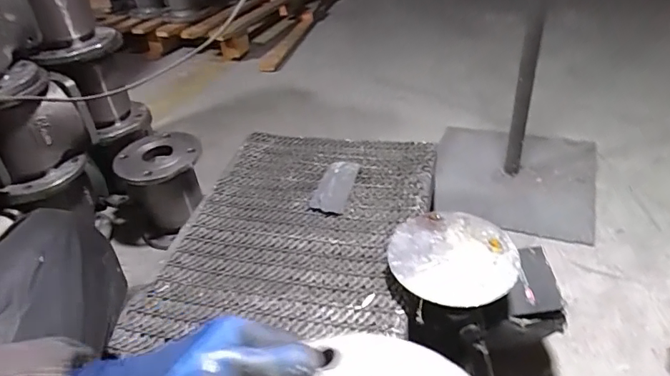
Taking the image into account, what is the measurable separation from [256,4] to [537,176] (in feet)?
4.04

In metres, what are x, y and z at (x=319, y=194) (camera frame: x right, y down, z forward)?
(-0.027, 0.010, 0.814)

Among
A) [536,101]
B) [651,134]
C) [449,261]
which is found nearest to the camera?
[449,261]

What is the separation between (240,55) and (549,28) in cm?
103.2

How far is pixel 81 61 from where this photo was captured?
2.923ft

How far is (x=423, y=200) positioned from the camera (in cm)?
78.4

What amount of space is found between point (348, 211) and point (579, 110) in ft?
3.42

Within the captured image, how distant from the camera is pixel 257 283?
69.2cm

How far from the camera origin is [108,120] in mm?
1051

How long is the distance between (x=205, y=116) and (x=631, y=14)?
1245 millimetres

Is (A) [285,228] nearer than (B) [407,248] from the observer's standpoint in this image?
No

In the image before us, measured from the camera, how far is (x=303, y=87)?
147.2 centimetres

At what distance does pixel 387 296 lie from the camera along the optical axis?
64.0cm

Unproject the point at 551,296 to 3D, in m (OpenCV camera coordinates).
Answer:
(0.306, 0.153, 0.672)

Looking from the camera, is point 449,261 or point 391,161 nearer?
point 449,261

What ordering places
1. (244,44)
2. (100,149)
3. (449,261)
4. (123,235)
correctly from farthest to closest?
(244,44), (123,235), (100,149), (449,261)

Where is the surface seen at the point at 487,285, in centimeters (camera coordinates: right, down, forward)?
(18.8, 12.0, 58.6)

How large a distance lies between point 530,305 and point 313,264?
1.027 feet

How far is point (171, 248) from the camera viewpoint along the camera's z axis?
76.5cm

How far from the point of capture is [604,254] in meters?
0.90

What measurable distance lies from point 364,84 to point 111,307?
1.15 m

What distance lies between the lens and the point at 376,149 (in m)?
0.92

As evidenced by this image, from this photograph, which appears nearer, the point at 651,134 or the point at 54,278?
the point at 54,278
